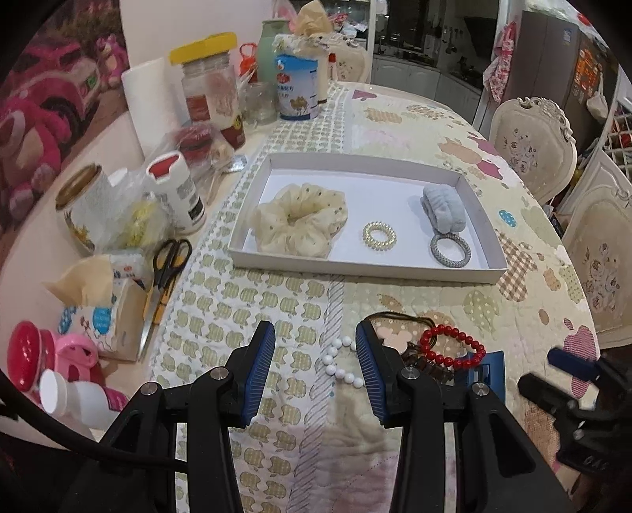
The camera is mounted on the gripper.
the cream scrunchie at (299,223) - width:
4 inches.
depth order the shallow white cardboard tray at (382,189) vs the white bottle at (170,180) - farther:
The shallow white cardboard tray.
